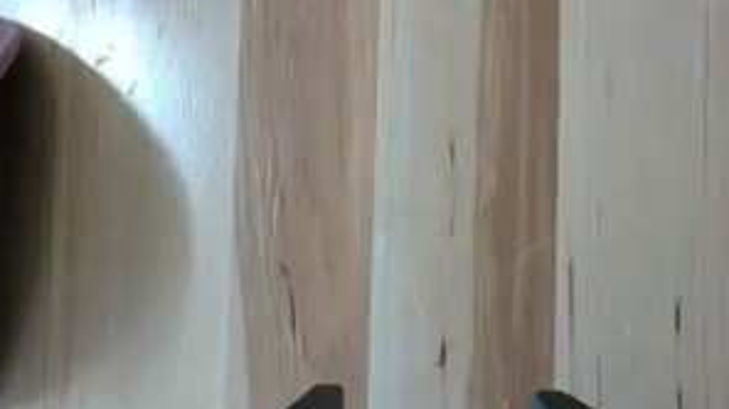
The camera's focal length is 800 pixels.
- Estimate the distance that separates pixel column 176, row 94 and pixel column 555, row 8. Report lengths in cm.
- around 11.3 centimetres
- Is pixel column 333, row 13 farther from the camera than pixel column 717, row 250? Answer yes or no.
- yes
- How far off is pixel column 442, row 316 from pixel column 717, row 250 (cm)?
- around 5.9 centimetres
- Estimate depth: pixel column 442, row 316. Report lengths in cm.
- around 17.5 centimetres
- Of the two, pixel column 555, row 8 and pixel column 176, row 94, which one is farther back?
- pixel column 176, row 94
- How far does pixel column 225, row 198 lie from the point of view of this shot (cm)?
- around 21.8 centimetres
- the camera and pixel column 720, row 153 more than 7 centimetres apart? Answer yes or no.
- yes
